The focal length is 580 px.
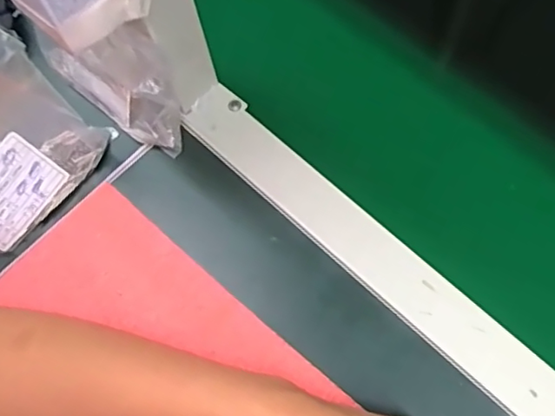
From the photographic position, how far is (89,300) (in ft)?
1.309

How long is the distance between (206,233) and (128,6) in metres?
0.168

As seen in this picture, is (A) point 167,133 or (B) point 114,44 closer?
(B) point 114,44

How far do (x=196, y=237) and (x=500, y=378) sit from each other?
23.4cm

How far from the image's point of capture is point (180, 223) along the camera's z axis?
44.0 centimetres

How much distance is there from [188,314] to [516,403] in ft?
0.734

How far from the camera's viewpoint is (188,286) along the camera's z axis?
1.311 ft

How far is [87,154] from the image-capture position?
439 mm

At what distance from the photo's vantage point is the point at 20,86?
383mm

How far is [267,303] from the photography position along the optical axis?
1.334ft

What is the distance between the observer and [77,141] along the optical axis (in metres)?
0.445

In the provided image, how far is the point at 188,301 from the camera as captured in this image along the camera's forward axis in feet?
1.298

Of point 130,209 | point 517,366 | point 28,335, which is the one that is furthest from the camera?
point 130,209

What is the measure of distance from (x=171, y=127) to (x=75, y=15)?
5.30 inches

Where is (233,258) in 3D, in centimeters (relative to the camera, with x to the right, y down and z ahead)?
(-3.2, 3.7, 42.3)

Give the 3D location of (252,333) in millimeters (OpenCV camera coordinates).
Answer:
(-16, 83, 380)

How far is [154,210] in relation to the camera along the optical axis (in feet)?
1.455

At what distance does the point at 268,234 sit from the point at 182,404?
0.148 m

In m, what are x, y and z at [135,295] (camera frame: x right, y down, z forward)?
(-0.097, 0.061, 0.402)

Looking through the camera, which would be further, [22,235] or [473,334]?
[22,235]

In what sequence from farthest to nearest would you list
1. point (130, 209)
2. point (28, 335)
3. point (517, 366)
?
point (130, 209) → point (517, 366) → point (28, 335)

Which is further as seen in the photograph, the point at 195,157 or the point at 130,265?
the point at 195,157

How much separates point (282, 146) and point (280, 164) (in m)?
0.014
